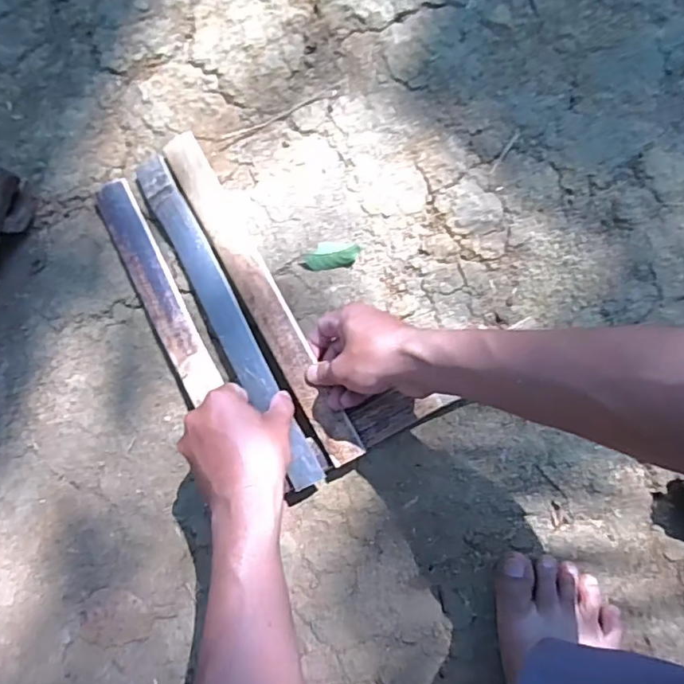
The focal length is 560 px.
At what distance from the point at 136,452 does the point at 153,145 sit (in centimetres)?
31.1

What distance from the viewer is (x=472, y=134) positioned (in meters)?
0.548

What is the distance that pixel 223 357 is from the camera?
539 mm

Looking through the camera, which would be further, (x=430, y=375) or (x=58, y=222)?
(x=58, y=222)

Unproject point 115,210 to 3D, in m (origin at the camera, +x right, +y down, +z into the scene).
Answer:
(-0.228, -0.127, 0.553)

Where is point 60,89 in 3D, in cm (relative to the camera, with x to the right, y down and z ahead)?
(-29.4, -25.7, 58.2)

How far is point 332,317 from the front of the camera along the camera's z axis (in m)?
0.488

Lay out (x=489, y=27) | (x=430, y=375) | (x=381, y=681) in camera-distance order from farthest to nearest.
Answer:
(x=489, y=27), (x=381, y=681), (x=430, y=375)

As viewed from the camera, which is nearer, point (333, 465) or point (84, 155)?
point (333, 465)

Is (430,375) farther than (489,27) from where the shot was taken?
No

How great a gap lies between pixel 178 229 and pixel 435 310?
25.8 centimetres

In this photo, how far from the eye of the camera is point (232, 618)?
341 mm

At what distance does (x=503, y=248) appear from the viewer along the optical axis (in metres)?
0.541

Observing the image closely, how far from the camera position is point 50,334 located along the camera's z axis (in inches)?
22.35

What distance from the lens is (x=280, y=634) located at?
13.58 inches

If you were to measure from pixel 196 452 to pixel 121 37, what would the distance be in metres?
0.434

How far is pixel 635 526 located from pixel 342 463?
0.893 ft

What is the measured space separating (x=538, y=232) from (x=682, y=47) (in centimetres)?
19.4

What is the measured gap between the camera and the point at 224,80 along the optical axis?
0.563m

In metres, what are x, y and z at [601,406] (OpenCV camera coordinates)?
(0.146, 0.039, 0.324)

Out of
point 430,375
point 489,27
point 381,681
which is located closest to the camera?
point 430,375

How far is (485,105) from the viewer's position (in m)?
0.548

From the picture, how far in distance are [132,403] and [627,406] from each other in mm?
438
